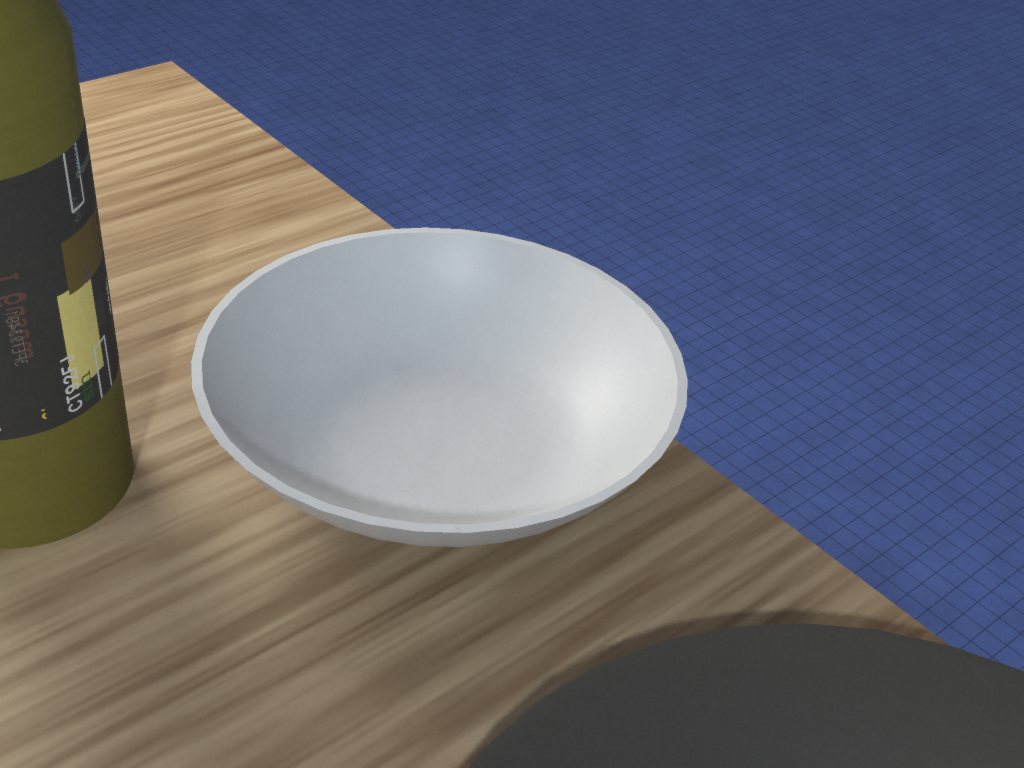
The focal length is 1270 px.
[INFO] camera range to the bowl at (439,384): 0.42 m
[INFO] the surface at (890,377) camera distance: 1.80 m
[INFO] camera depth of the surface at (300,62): 2.46 m
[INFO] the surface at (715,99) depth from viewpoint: 2.47 m
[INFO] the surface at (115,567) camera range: 0.35 m
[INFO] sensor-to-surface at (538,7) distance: 2.77 m
